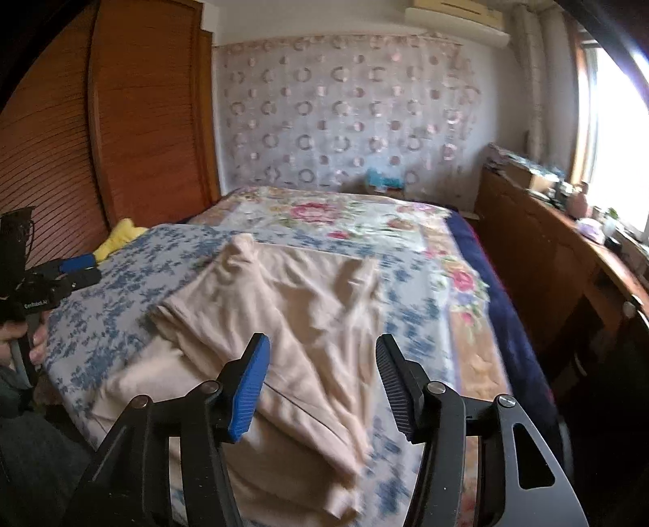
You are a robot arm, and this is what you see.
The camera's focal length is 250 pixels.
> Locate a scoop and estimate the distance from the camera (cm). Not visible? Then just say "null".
null
> Tell me the distance from the viewpoint to the spot at (x=420, y=232).
about 112.3 cm
> If I'm looking through this camera, how far away is the garment @ (x=292, y=324)? Not visible? Then just say "null".
about 28.7 cm
